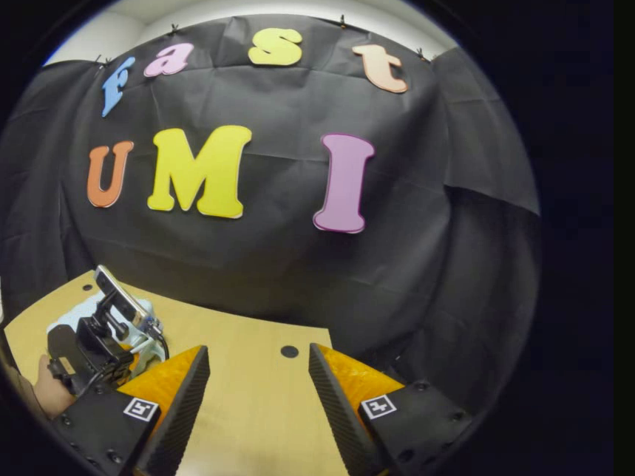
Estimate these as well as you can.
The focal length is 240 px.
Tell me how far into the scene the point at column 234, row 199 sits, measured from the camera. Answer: 0.680 m
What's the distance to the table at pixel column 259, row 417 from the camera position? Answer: 0.375 m
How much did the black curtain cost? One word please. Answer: Unknown
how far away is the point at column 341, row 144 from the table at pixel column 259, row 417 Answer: 0.818 m
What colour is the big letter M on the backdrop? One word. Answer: Yellow
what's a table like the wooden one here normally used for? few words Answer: Holding things or working on
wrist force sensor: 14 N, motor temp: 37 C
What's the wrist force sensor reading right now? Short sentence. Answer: The wrist force sensor reads 14 N.
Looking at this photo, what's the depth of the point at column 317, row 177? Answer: 0.676 m
